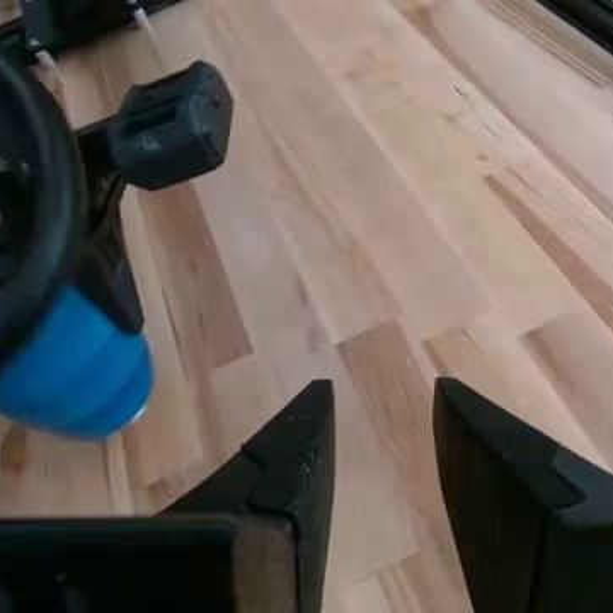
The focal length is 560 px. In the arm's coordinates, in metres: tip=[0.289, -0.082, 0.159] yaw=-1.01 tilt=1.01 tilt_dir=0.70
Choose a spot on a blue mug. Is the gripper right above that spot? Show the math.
Blue mug: pixel (70, 389)
Spot straight below the gripper: (442, 573)
Offset right in the picture ≈ -0.157 m
Offset up in the picture ≈ 0.070 m
Picture right, in the arm's axes = (cos(yaw), sin(yaw)) = (cos(-1.01), sin(-1.01)) = (0.532, -0.847)
Picture up, in the arm's axes = (-sin(yaw), cos(yaw)) = (0.847, 0.532)
Move = offset right × picture right + offset up × picture up = -0.157 × (0.532, -0.847) + 0.070 × (0.847, 0.532) = (-0.024, 0.170) m
Target = tip + move = (0.289, -0.082) + (-0.024, 0.170) = (0.265, 0.088) m
Length of the move = √((-0.024)² + 0.170²) = 0.172 m
Lined up (within 0.02 m)? 0.172 ≥ 0.02, so no
